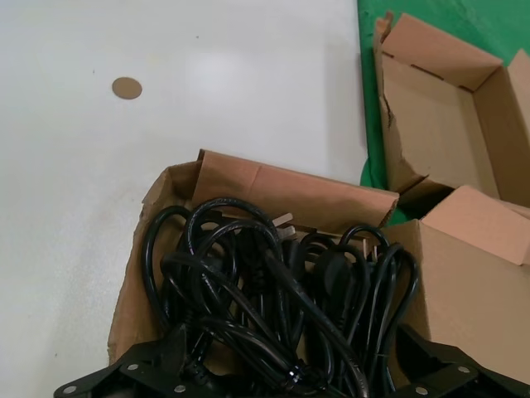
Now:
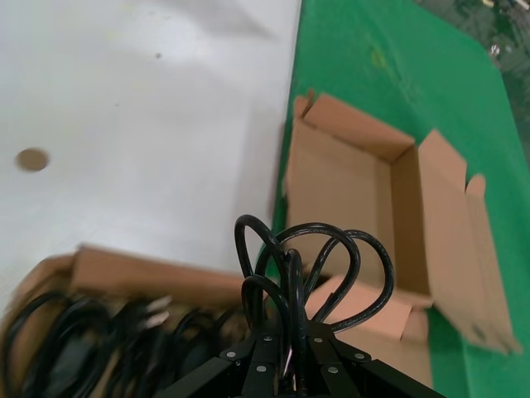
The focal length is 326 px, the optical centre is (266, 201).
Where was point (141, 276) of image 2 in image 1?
[263, 187]
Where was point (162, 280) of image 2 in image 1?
[284, 192]
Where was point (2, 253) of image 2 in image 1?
[115, 176]
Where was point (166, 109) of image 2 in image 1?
[245, 41]
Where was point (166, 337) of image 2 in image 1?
[298, 249]
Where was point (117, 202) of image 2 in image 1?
[214, 128]
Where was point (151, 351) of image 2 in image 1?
[286, 263]
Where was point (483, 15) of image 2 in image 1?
out of view
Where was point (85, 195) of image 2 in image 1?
[183, 121]
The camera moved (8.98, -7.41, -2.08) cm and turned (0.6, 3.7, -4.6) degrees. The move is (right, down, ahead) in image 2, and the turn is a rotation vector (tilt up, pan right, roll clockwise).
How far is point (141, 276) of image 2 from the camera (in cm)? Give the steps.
Match in image 1: (263, 187)
Lens distortion: small
Corrected for the turn = (263, 187) rotated by (-0.6, -3.7, 4.6) degrees = (243, 189)
Shift in x = 243 − 141 = 102 px
Pixels from centre = 243 − 266 = -23 px
Depth = (focal length × move right − pixels from centre × move ahead) ÷ shift = (326 × 8.98 − (-23) × (-2.08)) ÷ 102 = (2927.48 − 47.84) ÷ 102 = 2879.64 ÷ 102 = 28.2 cm
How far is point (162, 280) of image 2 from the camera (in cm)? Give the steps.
Match in image 1: (284, 192)
Lens distortion: small
Corrected for the turn = (284, 192) rotated by (-0.6, -3.7, 4.6) degrees = (263, 196)
Shift in x = 263 − 162 = 101 px
Pixels from centre = 263 − 266 = -3 px
Depth = (focal length × move right − pixels from centre × move ahead) ÷ shift = (326 × 8.98 − (-3) × (-2.08)) ÷ 101 = (2927.48 − 6.24) ÷ 101 = 2921.24 ÷ 101 = 28.9 cm
